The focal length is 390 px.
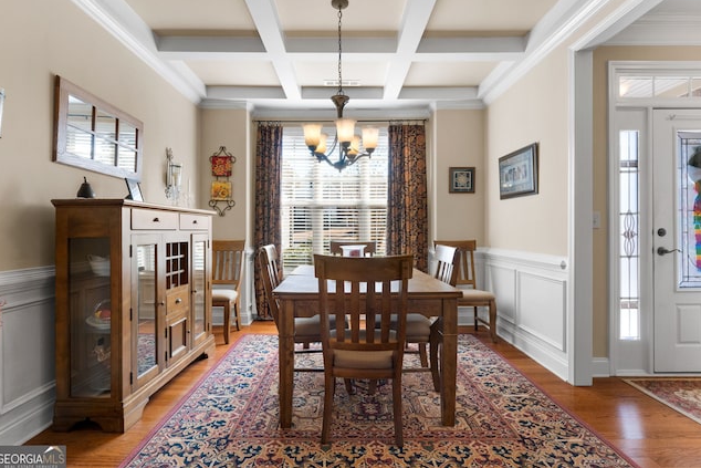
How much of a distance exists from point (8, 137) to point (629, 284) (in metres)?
4.18

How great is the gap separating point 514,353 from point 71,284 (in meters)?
3.54

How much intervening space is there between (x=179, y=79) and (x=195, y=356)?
2.82 meters

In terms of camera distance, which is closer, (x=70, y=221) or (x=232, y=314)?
(x=70, y=221)

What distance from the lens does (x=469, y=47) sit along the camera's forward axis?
3473mm

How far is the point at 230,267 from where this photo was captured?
4598 mm

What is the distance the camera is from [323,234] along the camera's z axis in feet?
17.1

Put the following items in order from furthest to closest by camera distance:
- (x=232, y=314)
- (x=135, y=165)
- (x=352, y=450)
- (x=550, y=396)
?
1. (x=232, y=314)
2. (x=135, y=165)
3. (x=550, y=396)
4. (x=352, y=450)

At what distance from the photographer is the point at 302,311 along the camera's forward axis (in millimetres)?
2215

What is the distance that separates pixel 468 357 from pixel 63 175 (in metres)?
3.38

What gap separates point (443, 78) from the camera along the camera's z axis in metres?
4.35

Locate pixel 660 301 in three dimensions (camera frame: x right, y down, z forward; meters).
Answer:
(2.40, 0.52, 3.01)

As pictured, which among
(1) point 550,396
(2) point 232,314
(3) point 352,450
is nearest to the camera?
(3) point 352,450

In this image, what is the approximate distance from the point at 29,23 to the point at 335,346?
8.03ft

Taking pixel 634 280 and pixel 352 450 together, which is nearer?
pixel 352 450

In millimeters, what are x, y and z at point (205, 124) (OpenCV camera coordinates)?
(-1804, -1357, 4799)

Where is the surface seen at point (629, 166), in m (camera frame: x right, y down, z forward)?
(2.16, -0.52, 3.01)

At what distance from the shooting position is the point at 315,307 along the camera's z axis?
7.27ft

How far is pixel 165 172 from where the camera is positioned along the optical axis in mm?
3877

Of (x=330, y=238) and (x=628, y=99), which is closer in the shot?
(x=628, y=99)

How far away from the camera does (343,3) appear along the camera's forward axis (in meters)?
2.88

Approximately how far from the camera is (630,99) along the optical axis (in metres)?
2.97

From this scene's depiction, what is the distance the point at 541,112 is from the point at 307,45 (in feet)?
7.04
